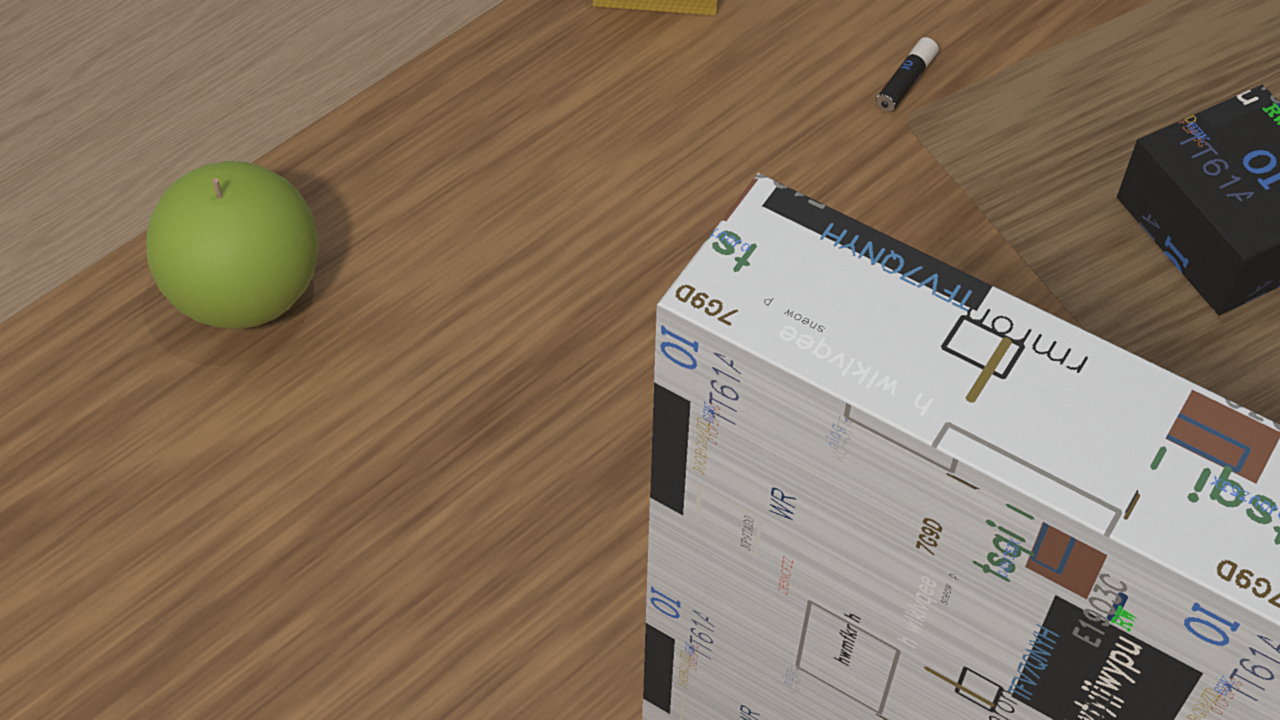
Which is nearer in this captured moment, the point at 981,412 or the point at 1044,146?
the point at 981,412

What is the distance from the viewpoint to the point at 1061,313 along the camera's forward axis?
2.695 ft

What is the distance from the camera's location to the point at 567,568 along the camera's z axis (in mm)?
749

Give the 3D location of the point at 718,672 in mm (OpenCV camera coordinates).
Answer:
(26, 104, 627)

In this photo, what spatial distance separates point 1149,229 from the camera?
2.763 feet

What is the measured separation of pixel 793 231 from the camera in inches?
19.29

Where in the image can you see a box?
(1214, 197)

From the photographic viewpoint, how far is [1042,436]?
1.496 feet

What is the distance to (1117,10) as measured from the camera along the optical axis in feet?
3.030

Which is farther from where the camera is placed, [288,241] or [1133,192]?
[1133,192]

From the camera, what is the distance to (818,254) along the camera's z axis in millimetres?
486

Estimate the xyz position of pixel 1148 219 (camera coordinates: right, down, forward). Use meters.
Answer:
(0.227, -0.063, 0.840)

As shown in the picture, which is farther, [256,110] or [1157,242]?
[256,110]

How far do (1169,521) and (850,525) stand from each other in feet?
0.303

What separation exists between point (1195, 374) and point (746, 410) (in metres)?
0.377

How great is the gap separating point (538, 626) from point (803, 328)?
29.6 cm

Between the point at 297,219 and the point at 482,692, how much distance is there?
212mm

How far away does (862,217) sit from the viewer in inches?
33.45
